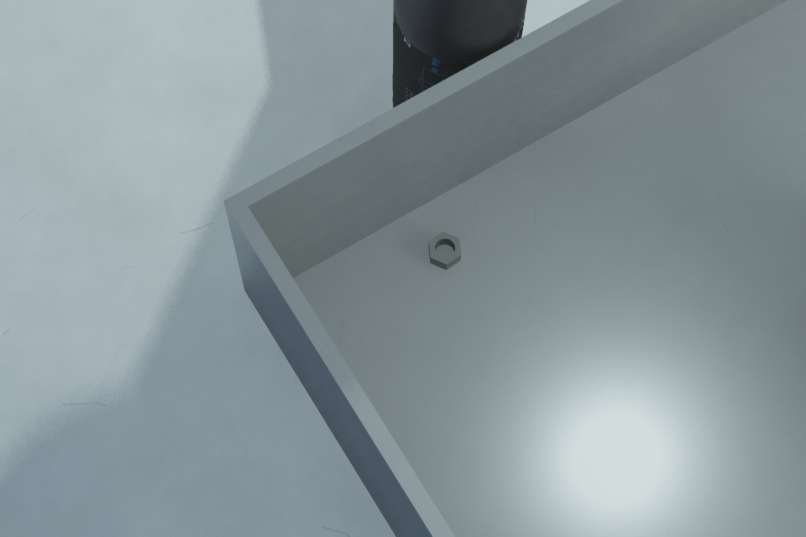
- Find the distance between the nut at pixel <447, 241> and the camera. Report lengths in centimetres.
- ~87 cm
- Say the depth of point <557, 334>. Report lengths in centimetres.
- ~85 cm
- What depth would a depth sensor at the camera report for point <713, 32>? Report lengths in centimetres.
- ~90 cm
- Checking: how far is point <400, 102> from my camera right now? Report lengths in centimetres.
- ~87 cm
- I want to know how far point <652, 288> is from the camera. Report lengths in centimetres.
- ~86 cm
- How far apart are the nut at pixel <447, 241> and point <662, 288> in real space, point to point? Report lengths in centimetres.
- ~11 cm
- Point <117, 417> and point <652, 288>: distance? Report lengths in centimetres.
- ~28 cm
